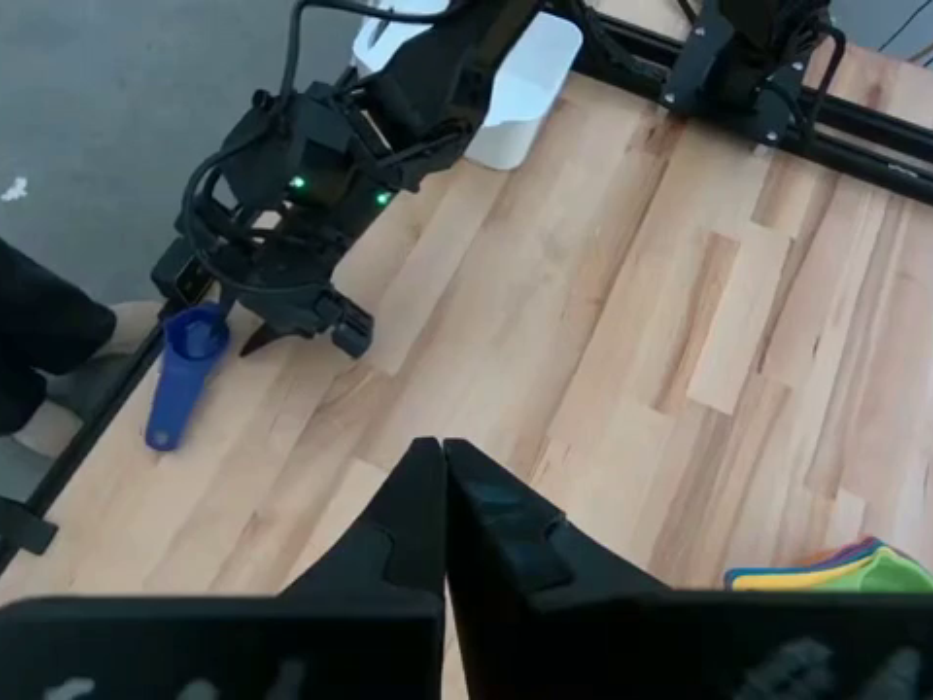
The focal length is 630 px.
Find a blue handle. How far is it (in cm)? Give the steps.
Pixel: (199, 333)
Opposite edges: (177, 445), (200, 305)
Apparent span = √((200 - 177)² + (445 - 305)²) = 142 px
Physical span ≈ 12.0 cm
Distance = focal length × physical span / apparent span = 630 × 12.0 / 142 = 53.2 cm
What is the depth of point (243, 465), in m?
0.526
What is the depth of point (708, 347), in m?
0.566
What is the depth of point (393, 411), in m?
0.544
